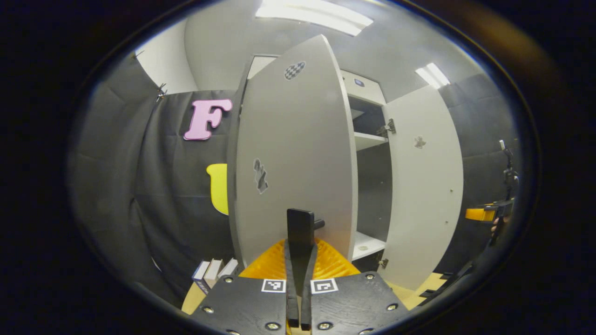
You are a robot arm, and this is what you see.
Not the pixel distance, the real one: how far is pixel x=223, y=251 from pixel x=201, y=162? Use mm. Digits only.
484
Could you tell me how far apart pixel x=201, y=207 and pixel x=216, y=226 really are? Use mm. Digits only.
116
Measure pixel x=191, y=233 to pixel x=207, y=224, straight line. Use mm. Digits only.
116
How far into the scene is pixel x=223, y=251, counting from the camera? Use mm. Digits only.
534
